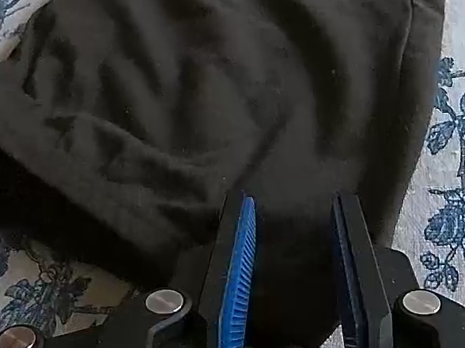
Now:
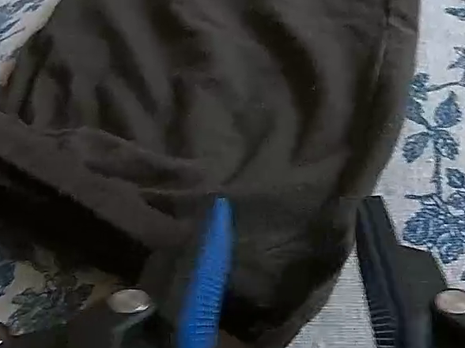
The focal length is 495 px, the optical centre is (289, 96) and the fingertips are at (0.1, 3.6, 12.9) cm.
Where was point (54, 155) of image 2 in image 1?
[53, 136]
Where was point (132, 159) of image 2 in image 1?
[137, 143]
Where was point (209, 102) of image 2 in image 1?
[222, 84]
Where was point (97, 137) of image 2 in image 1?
[100, 119]
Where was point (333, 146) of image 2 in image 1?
[357, 136]
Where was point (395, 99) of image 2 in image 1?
[422, 85]
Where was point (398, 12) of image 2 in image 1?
out of view
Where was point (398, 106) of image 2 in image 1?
[425, 94]
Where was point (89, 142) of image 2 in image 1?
[92, 123]
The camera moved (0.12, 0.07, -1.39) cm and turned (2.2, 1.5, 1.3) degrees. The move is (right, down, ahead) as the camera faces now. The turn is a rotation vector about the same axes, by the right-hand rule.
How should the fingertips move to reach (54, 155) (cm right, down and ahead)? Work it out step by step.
Match in image 1: (53, 136)
Lens distortion: too large to triangulate
Depth ≈ 17.0 cm
Right of the camera ≈ -8.9 cm
Down from the camera ≈ 2.2 cm
From the fingertips = (right, down, depth) - fingertips = (-8.9, 2.2, 17.0) - (0.1, 3.6, 12.9) = (-9.0, -1.4, 4.1) cm
Would closing now pinch that exact spot? no
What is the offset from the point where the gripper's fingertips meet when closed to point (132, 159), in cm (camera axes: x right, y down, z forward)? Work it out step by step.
Match in image 1: (137, 143)
Lens distortion: too large to triangulate
Depth ≈ 17.6 cm
Right of the camera ≈ -5.8 cm
Down from the camera ≈ 2.3 cm
From the fingertips = (right, down, depth) - fingertips = (-5.8, 2.3, 17.6) - (0.1, 3.6, 12.9) = (-5.9, -1.3, 4.7) cm
Would closing now pinch that exact spot? no
